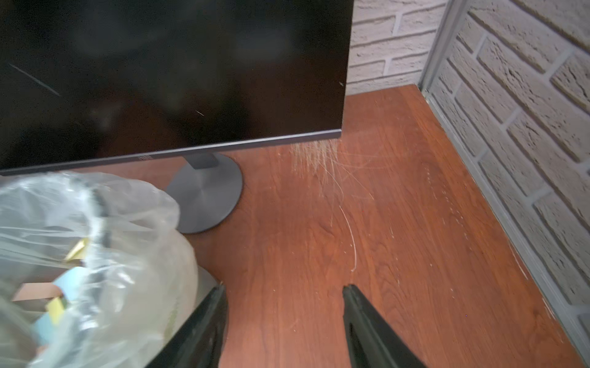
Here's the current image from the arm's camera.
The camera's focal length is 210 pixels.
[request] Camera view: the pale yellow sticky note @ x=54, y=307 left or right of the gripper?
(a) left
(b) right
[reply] a
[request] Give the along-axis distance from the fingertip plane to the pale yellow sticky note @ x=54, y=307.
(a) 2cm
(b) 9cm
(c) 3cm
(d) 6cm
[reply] b
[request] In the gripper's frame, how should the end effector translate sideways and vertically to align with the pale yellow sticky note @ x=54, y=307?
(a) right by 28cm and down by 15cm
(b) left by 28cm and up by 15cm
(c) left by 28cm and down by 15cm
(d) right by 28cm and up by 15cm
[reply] c
